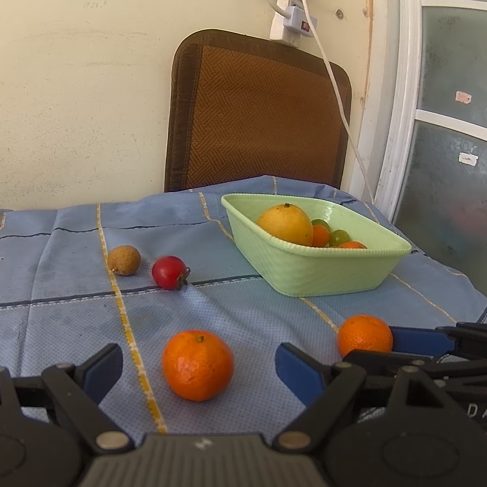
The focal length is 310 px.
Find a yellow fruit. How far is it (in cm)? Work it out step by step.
Pixel: (288, 223)
Edge pixels: (263, 212), (312, 231)
Span in the image = sqrt((312 - 263)^2 + (231 - 212)^2) = 53 px
Physical span: about 5.4 cm
Distance = focal length * physical span / span in the image = 310 * 5.4 / 53 = 31.6 cm
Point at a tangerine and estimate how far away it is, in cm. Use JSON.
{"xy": [196, 363], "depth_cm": 14.6}
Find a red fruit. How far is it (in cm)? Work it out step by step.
Pixel: (171, 271)
Edge pixels: (157, 259), (182, 286)
Span in the image = sqrt((182 - 157)^2 + (286 - 259)^2) = 37 px
Physical span: about 2.9 cm
Distance = focal length * physical span / span in the image = 310 * 2.9 / 37 = 24.3 cm
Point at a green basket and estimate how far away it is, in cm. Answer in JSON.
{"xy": [295, 269], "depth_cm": 23.7}
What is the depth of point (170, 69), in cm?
39.2
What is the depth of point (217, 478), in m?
0.048
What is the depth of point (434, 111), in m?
0.401
